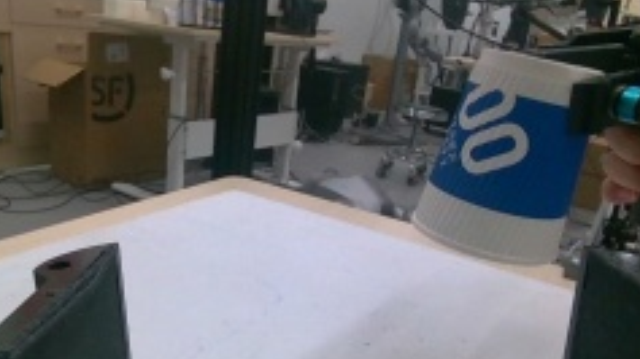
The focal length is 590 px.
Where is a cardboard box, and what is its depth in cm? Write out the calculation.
Position in the image: (109, 93)
Edges: (98, 33), (98, 184)
Apparent size = 184 - 33 = 151 px
Real size ≈ 61.4 cm
Distance = focal length × real size / apparent size = 590 × 61.4 / 151 = 239.9 cm
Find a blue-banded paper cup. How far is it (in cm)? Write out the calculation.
Position in the image: (495, 201)
Edges: (479, 255), (534, 58)
Apparent size = √((534 - 479)² + (255 - 58)²) = 205 px
Real size ≈ 9.1 cm
Distance = focal length × real size / apparent size = 590 × 9.1 / 205 = 26.2 cm
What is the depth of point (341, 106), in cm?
435.8
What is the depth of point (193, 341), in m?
0.379
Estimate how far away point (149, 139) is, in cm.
265.0
